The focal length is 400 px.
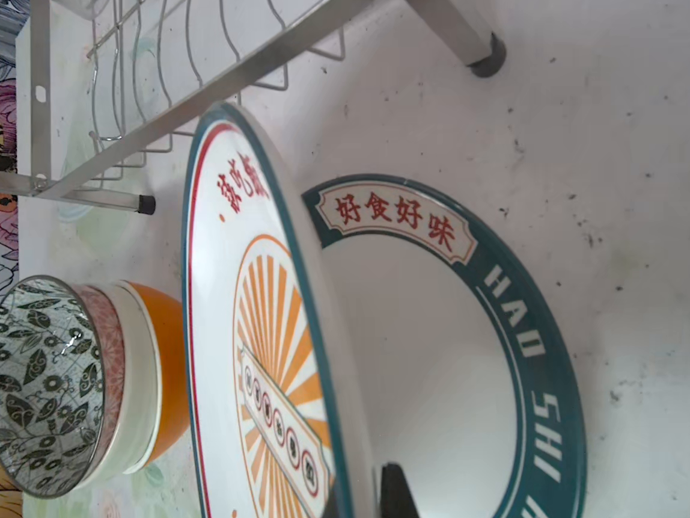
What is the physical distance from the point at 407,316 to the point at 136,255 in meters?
0.298

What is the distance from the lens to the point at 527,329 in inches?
6.17

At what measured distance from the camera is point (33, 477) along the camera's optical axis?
25.5cm

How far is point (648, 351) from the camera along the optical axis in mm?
137

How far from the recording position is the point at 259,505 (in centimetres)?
18.2

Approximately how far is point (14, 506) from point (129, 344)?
2.081 ft

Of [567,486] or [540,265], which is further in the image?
[540,265]

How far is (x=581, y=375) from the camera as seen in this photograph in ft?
0.493

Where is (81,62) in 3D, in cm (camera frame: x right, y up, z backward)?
(-30.2, 21.3, -48.5)

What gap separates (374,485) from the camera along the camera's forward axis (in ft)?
0.227

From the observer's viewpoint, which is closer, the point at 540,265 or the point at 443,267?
the point at 540,265

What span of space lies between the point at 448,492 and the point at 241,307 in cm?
12.3

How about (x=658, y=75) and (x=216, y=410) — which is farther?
(x=216, y=410)

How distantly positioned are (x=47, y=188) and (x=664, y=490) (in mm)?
391

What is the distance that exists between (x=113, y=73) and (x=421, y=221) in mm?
400

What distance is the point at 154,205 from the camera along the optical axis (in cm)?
36.8

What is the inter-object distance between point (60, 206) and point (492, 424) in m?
0.560

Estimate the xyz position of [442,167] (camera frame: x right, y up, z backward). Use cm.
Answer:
(4.6, 4.0, -18.9)

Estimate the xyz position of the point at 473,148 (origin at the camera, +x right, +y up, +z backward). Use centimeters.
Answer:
(5.9, 4.6, -17.8)

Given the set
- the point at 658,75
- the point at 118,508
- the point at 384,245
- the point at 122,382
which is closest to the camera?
the point at 658,75

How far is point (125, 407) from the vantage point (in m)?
0.229

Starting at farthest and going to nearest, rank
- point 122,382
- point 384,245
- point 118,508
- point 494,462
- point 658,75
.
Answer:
1. point 118,508
2. point 122,382
3. point 384,245
4. point 494,462
5. point 658,75

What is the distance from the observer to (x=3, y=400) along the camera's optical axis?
0.274 meters
